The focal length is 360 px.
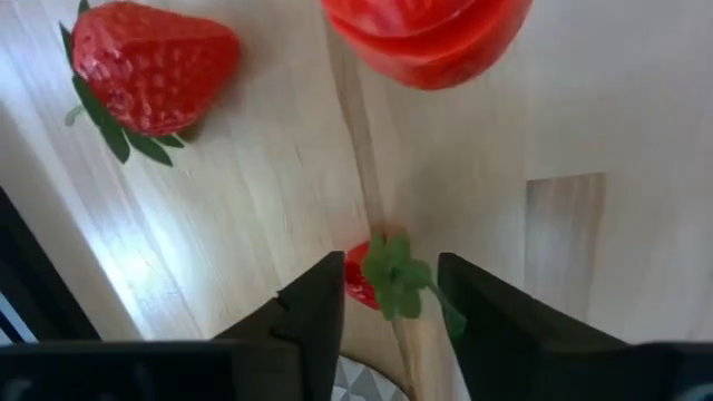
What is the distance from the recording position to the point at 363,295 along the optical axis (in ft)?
0.364

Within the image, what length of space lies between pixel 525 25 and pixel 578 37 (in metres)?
0.014

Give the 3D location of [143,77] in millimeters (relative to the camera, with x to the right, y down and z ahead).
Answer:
(-49, -29, 81)

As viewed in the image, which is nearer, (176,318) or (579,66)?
(579,66)

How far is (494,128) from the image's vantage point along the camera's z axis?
0.333 feet

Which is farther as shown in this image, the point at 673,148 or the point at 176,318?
the point at 176,318

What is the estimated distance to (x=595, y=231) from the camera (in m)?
0.111

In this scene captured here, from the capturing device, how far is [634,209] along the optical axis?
0.107 m

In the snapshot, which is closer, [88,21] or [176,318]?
[88,21]

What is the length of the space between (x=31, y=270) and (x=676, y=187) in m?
0.227

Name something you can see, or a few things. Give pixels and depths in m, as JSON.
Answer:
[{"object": "bigger strawberry", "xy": [150, 68], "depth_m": 0.081}, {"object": "tiny strawberry", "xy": [362, 277], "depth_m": 0.109}]

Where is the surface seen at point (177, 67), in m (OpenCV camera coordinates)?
(-0.043, -0.032, 0.085)

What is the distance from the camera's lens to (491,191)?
0.360ft

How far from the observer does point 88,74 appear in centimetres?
7.8

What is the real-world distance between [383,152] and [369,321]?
0.069 meters

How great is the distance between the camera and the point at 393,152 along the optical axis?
4.26 inches

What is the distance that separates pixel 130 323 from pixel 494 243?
157 millimetres

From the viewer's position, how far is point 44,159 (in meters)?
0.126
